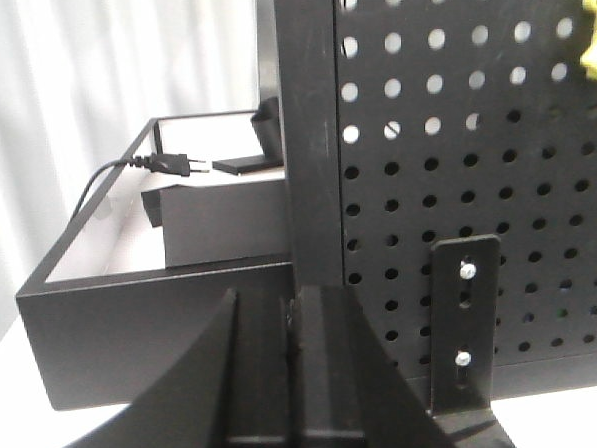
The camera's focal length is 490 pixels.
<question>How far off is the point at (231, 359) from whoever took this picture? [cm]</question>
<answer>8.3 cm</answer>
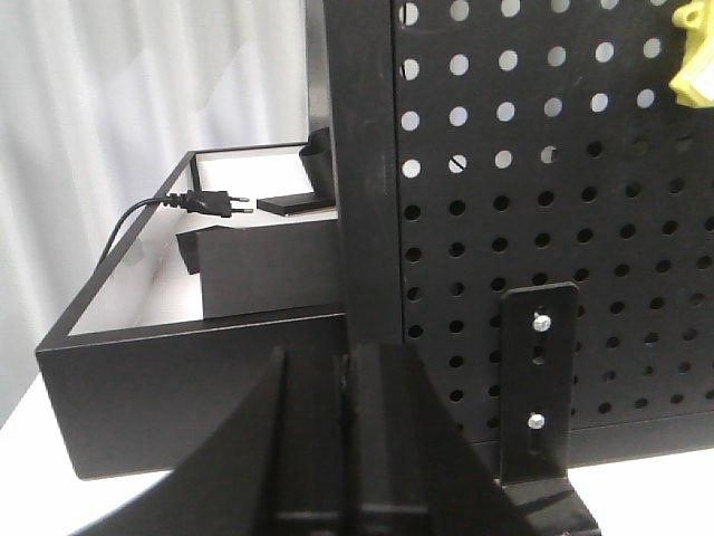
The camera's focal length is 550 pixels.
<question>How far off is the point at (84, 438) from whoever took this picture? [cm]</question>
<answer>25.5 cm</answer>
